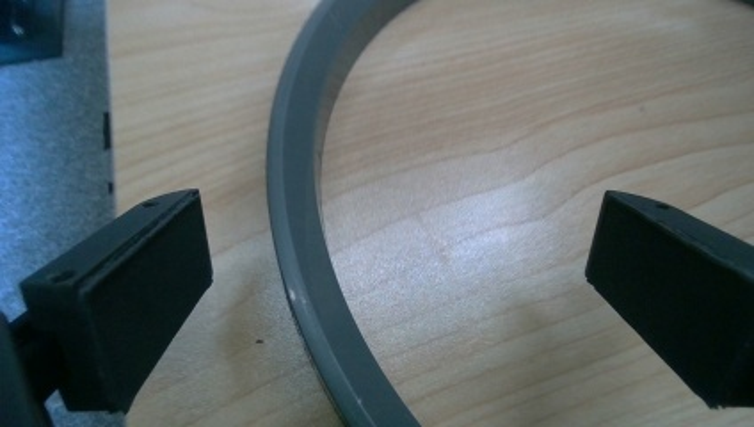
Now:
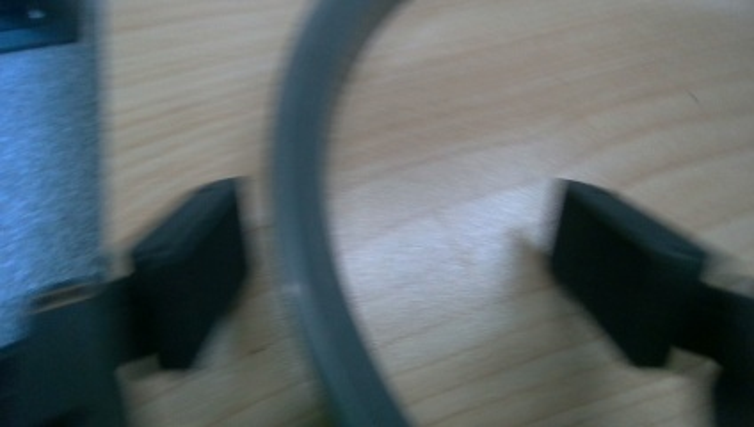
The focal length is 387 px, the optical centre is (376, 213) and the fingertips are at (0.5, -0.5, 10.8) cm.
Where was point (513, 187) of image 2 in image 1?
[485, 191]
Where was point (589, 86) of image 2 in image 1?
[550, 99]
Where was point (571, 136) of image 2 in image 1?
[537, 145]
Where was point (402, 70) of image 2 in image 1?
[384, 88]
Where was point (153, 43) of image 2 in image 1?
[154, 64]
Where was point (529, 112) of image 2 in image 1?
[498, 124]
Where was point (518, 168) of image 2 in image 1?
[490, 174]
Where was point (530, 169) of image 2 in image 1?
[501, 175]
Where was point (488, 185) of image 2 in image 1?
[463, 190]
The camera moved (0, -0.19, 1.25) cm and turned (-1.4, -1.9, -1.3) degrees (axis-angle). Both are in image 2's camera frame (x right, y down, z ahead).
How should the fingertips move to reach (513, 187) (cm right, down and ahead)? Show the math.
Match in image 1: (485, 191)
Lens distortion: small
Corrected for the turn = (485, 191) rotated by (1.4, 1.9, 1.3) degrees = (500, 184)
Disparity in x = 500 - 513 = -13 px
Pixels from centre = 500 - 376 = 124 px
Depth = (focal length · move right - pixels from centre · move ahead) / disparity = (387 · 0 - 124 · 1.25) / (-13) = (0 - 155) / (-13) = -155 / (-13) = 11.9 cm
Right of the camera = (x - centre x) · depth / focal length = (513 - 376) · 11.9 / 387 = 4.2 cm
Down from the camera = (y - centre y) · depth / focal length = (187 - 213) · 11.9 / 387 = -0.8 cm
Offset = (right, down, depth) - fingertips = (4.2, -0.8, 11.9) - (0.5, -0.5, 10.8) = (3.7, -0.3, 1.1) cm
Would the fingertips close on that exact spot? maybe
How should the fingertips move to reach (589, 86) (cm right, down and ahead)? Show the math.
Match in image 1: (550, 99)
Lens distortion: small
Corrected for the turn = (550, 99) rotated by (1.4, 1.9, 1.3) degrees = (570, 91)
Disparity in x = 570 - 589 = -19 px
Pixels from centre = 570 - 376 = 194 px
Depth = (focal length · move right - pixels from centre · move ahead) / disparity = (387 · 0 - 194 · 1.25) / (-19) = (0 - 242.5) / (-19) = -242.5 / (-19) = 12.8 cm
Right of the camera = (x - centre x) · depth / focal length = (589 - 376) · 12.8 / 387 = 7.0 cm
Down from the camera = (y - centre y) · depth / focal length = (86 - 213) · 12.8 / 387 = -4.2 cm
Offset = (right, down, depth) - fingertips = (7.0, -4.2, 12.8) - (0.5, -0.5, 10.8) = (6.5, -3.7, 2.0) cm
Would the fingertips close on that exact spot? no
